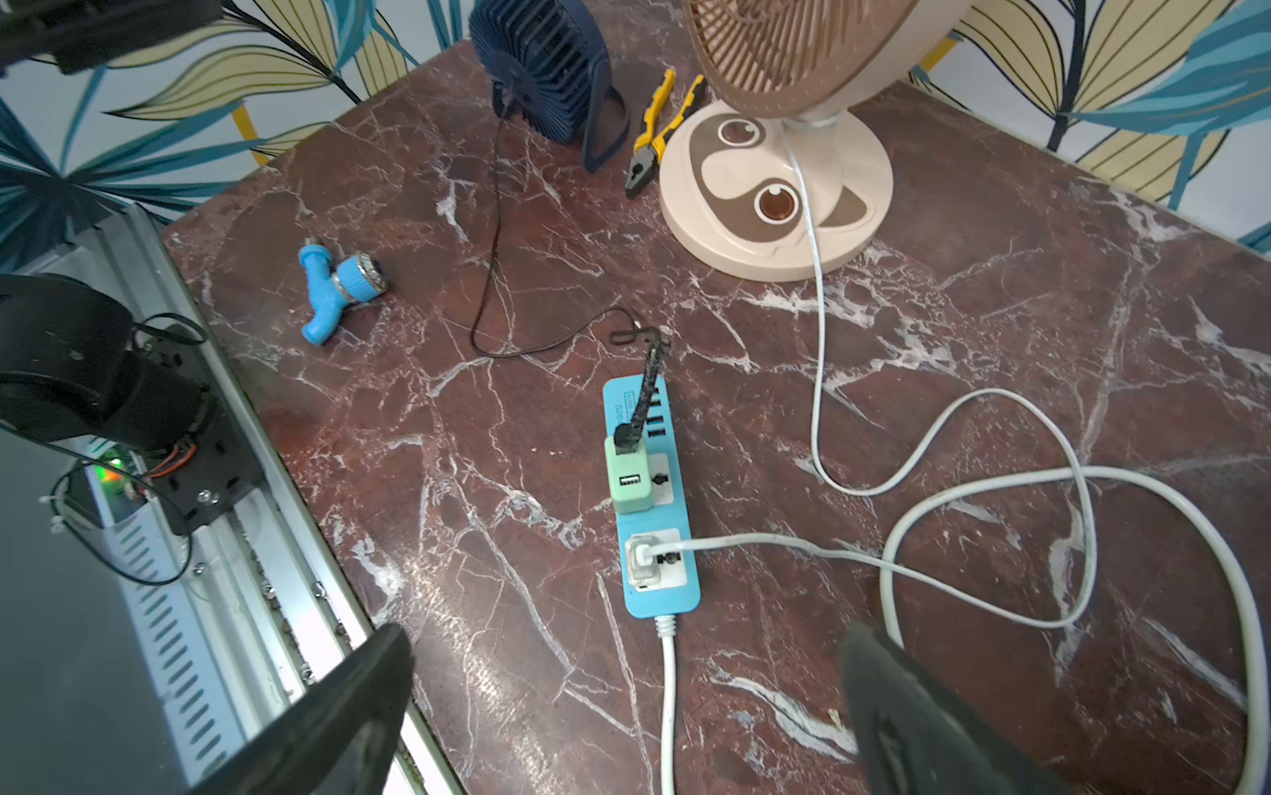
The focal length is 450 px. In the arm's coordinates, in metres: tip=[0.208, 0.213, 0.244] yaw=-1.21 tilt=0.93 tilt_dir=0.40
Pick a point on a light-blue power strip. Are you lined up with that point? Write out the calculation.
Light-blue power strip: at (651, 603)
Where the gripper would land if lowered straight down: (645, 635)
Error right in the picture ≈ 0.003 m
Error up in the picture ≈ 0.017 m
Picture right, in the arm's axes = (cos(yaw), sin(yaw)) = (cos(-1.21), sin(-1.21)) = (0.353, -0.936)
Picture up, in the arm's axes = (-sin(yaw), cos(yaw)) = (0.936, 0.353)
Move = error right · picture right + error up · picture up = 0.003 · (0.353, -0.936) + 0.017 · (0.936, 0.353) = (0.017, 0.003) m
Goal = tip + move = (0.208, 0.213) + (0.017, 0.003) = (0.225, 0.216) m
Distance to move = √(0.017² + 0.003²) = 0.017 m
Lined up (within 0.02 m)? 0.017 < 0.02, so yes
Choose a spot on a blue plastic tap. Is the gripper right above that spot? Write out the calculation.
Blue plastic tap: at (341, 288)
Where the gripper would land if lowered straight down: (645, 635)
Error right in the picture ≈ -0.276 m
Error up in the picture ≈ 0.262 m
Picture right, in the arm's axes = (cos(yaw), sin(yaw)) = (cos(-1.21), sin(-1.21)) = (0.353, -0.936)
Picture up, in the arm's axes = (-sin(yaw), cos(yaw)) = (0.936, 0.353)
Move = error right · picture right + error up · picture up = -0.276 · (0.353, -0.936) + 0.262 · (0.936, 0.353) = (0.148, 0.351) m
Goal = tip + move = (0.208, 0.213) + (0.148, 0.351) = (0.356, 0.564) m
Distance to move = √(0.148² + 0.351²) = 0.381 m
Lined up (within 0.02 m)? 0.381 ≥ 0.02, so no
